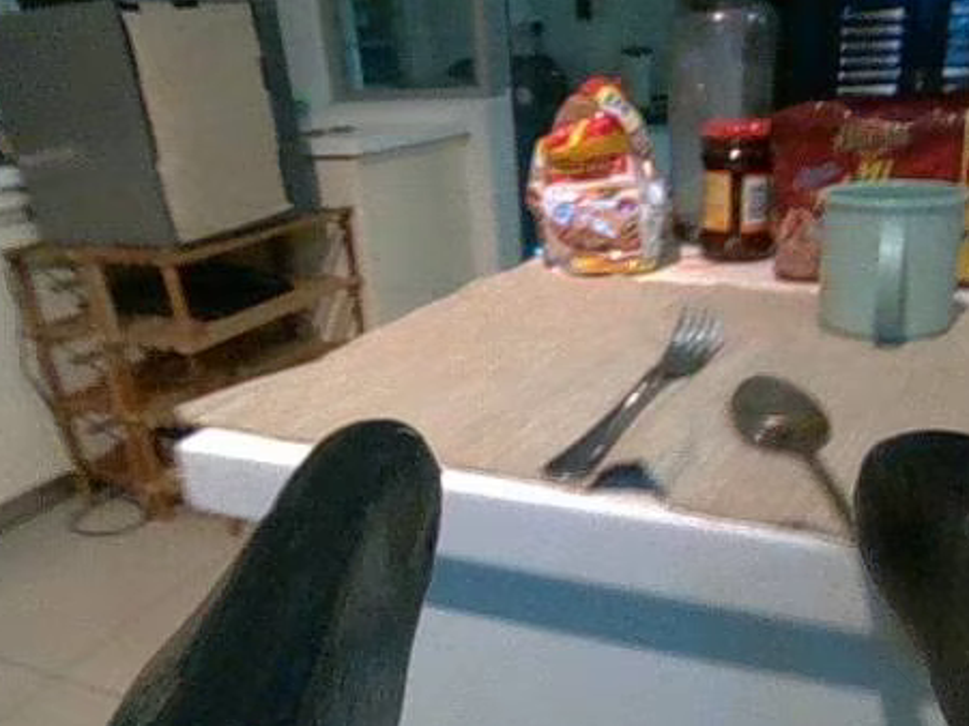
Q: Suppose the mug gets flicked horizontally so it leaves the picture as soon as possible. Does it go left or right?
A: right
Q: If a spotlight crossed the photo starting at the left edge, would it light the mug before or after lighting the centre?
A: after
